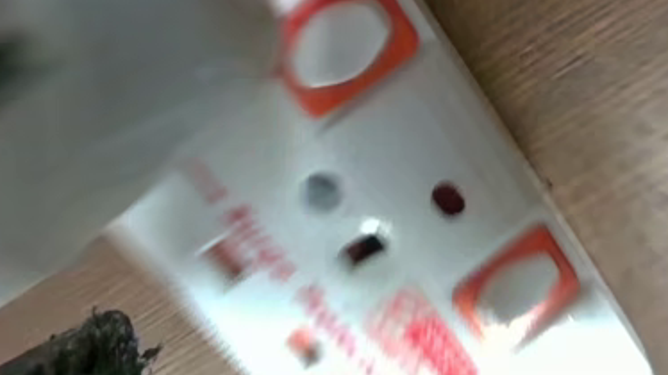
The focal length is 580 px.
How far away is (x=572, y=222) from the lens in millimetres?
122

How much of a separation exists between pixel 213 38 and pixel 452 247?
5.6cm

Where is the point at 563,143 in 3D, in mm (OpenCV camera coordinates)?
(48, -9, 115)

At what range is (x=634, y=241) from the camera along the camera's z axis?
122 mm

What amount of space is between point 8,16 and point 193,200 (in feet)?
0.16

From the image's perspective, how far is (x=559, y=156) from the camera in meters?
0.12

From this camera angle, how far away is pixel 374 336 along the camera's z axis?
0.358 ft

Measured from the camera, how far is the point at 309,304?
0.11m

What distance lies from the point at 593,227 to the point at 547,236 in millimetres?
27

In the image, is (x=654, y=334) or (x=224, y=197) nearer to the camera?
(x=224, y=197)

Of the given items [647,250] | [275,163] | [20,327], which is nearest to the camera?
[275,163]

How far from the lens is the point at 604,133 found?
4.43 inches

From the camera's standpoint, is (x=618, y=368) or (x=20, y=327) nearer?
(x=618, y=368)

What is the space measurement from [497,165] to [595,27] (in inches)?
1.41

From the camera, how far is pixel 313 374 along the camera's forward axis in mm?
116

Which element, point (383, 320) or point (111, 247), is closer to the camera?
point (383, 320)

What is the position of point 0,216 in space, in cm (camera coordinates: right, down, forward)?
(-3.7, 0.3, 7.2)

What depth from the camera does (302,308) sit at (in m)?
0.11

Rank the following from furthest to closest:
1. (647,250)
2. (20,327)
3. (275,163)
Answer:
(20,327) → (647,250) → (275,163)

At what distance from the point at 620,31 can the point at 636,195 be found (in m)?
0.04

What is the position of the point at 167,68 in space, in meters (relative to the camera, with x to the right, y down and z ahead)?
(-0.017, -0.013, 0.063)

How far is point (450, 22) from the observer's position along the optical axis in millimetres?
108
